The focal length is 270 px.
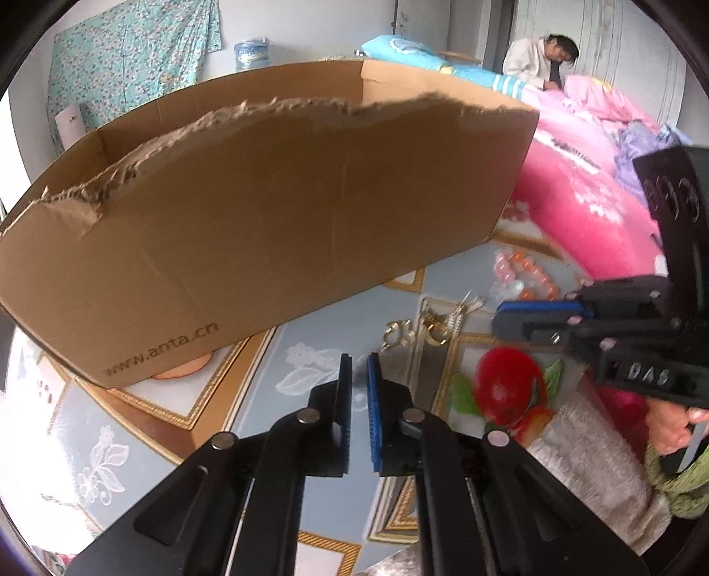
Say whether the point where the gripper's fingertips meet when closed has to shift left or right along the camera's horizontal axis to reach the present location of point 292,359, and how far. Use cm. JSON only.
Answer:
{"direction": "left", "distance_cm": 3.1}

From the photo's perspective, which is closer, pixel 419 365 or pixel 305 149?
pixel 305 149

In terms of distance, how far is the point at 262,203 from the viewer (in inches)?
3.36

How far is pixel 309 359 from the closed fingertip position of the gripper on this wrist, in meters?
0.024

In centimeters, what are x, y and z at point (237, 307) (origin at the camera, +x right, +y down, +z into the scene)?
(-5.4, 0.4, 11.9)

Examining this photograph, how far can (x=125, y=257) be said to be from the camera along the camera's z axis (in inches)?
2.68

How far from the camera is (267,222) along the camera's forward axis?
92 mm

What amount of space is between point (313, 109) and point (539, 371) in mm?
171

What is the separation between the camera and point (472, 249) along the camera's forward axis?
0.632 feet

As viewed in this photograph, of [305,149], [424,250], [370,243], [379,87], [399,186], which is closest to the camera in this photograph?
[305,149]

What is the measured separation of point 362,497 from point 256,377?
0.254ft

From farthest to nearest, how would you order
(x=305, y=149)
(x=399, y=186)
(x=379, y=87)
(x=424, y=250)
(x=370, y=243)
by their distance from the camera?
(x=379, y=87)
(x=424, y=250)
(x=370, y=243)
(x=399, y=186)
(x=305, y=149)

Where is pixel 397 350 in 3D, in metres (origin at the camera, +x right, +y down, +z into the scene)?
(0.023, 0.027, 0.140)

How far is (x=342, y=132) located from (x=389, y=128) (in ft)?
0.062

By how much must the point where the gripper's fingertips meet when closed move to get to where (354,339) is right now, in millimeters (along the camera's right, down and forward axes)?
(0, -13, 13)

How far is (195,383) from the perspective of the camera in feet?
0.399

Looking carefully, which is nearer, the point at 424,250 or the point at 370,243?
the point at 370,243

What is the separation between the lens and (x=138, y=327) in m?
0.092

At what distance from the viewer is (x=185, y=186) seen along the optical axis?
0.213ft

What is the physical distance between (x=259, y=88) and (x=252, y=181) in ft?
0.732

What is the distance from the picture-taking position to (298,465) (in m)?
0.062

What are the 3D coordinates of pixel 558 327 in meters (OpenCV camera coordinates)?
(0.100, 0.014, 0.106)

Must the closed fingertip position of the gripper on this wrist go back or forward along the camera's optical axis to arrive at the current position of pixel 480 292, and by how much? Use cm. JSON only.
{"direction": "forward", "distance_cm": 3.7}

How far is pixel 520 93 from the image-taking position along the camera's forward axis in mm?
417

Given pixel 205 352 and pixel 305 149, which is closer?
pixel 305 149

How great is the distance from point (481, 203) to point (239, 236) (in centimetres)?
14.2

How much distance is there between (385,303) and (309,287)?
0.048 metres
